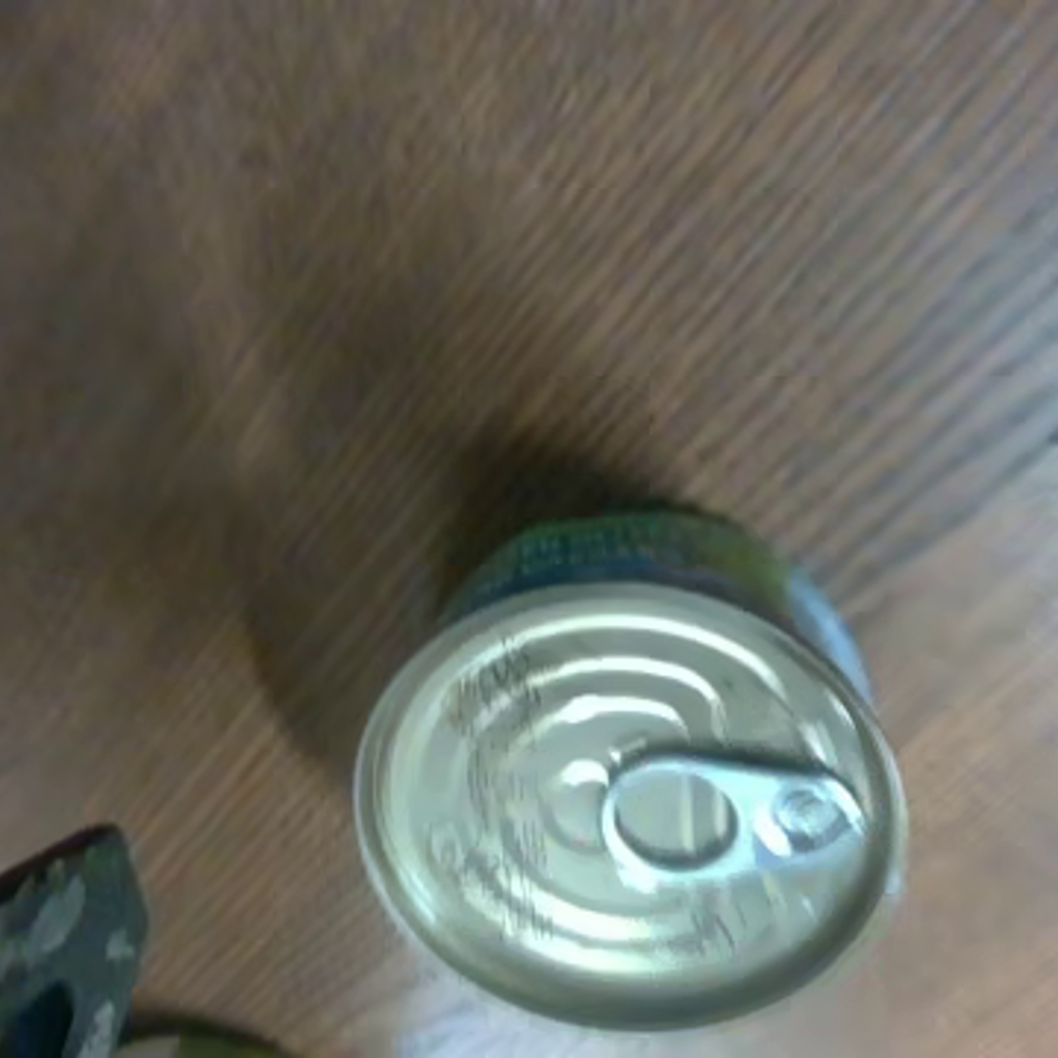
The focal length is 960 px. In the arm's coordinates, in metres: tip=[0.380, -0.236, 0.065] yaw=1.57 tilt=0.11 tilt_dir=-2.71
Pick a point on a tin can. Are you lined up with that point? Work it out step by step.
Tin can: pixel (633, 794)
Going straight down, the gripper lands at: (653, 703)
Offset right in the image ≈ -0.003 m
Offset up in the image ≈ -0.014 m
Image right, in the arm's axes = (cos(yaw), sin(yaw)) = (cos(1.57), sin(1.57)) = (0.001, 1.000)
Image up, in the arm's axes = (-sin(yaw), cos(yaw)) = (-1.000, 0.001)
Move = offset right × image right + offset up × image up = -0.003 × (0.001, 1.000) + (-0.014) × (-1.000, 0.001) = (0.014, -0.003) m
New position = tip + move = (0.380, -0.236) + (0.014, -0.003) = (0.394, -0.239) m
Length of the move = √(0.014² + (-0.003)²) = 0.014 m
Lined up (within 0.02 m)? 0.014 < 0.02, so yes
